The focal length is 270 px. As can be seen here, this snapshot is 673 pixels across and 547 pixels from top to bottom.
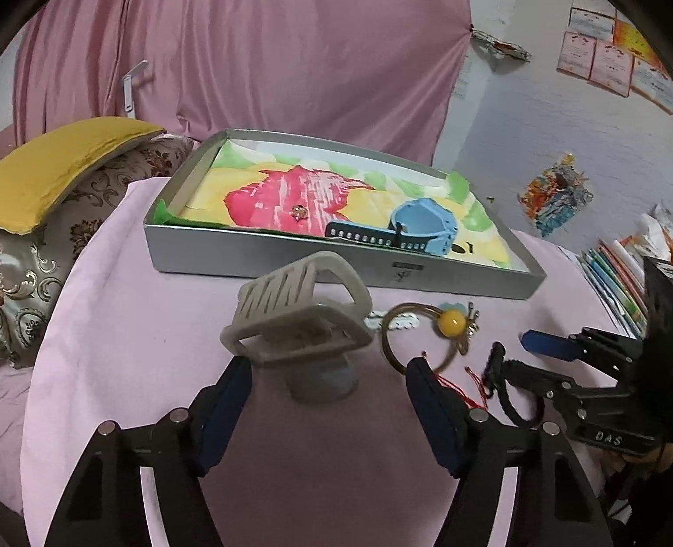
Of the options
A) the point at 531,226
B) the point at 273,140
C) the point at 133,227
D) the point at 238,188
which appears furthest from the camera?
the point at 531,226

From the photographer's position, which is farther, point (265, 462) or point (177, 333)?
point (177, 333)

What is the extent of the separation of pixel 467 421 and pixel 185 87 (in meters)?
1.400

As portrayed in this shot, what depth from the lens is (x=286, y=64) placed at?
90.8 centimetres

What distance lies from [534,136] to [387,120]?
0.731 m

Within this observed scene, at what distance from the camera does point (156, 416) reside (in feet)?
0.291

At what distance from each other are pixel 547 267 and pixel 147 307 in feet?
1.651

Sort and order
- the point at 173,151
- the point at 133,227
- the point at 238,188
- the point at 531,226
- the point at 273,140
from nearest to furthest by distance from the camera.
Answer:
the point at 133,227 → the point at 238,188 → the point at 273,140 → the point at 173,151 → the point at 531,226

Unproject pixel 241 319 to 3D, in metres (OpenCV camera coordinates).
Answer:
(-0.038, 0.018, 0.102)

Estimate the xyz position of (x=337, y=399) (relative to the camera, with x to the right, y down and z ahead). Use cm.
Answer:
(0.1, 6.2, 12.2)

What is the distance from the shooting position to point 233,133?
0.309 meters

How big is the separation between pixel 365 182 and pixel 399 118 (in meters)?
1.098

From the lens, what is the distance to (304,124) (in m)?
1.136

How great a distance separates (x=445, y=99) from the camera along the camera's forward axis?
1120 mm

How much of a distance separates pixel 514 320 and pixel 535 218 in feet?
3.459

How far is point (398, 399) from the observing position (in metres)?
0.131

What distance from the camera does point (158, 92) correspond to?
2.746 feet

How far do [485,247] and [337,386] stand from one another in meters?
0.262

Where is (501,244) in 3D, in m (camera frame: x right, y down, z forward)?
(0.205, -0.039, 0.290)

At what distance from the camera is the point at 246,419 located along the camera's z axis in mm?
103

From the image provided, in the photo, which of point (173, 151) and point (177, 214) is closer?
point (177, 214)

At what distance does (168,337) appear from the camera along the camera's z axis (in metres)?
0.120

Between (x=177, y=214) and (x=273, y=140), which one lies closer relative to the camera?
(x=177, y=214)
